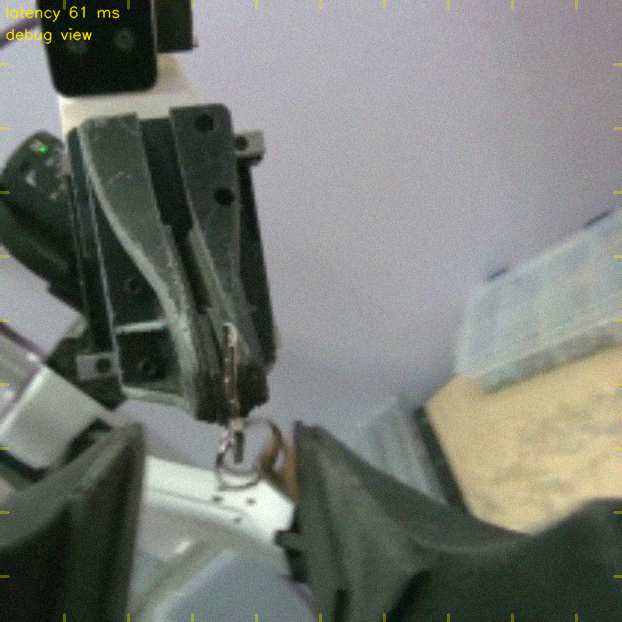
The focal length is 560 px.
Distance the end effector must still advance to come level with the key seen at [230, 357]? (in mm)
6 millimeters.
